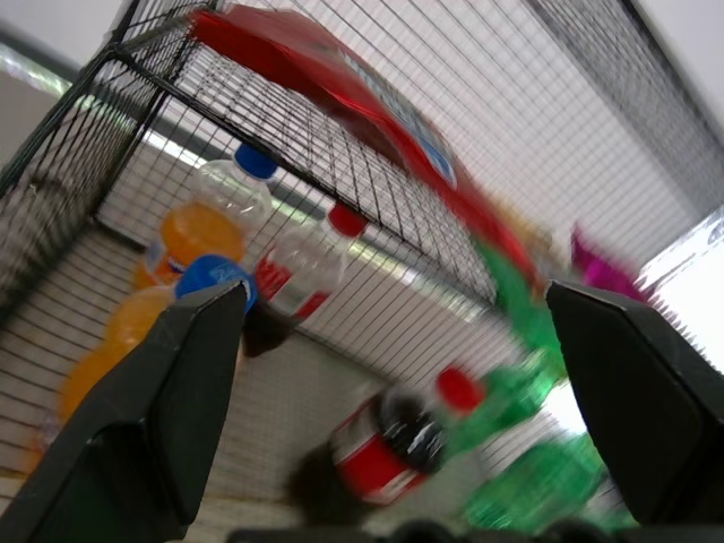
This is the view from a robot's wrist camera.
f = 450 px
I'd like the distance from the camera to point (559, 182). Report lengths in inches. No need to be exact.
22 inches

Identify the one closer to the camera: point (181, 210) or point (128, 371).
point (128, 371)

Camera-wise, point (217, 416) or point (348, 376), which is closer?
point (217, 416)

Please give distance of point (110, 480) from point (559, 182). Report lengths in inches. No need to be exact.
23 inches

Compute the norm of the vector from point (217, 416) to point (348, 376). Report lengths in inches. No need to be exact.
15 inches

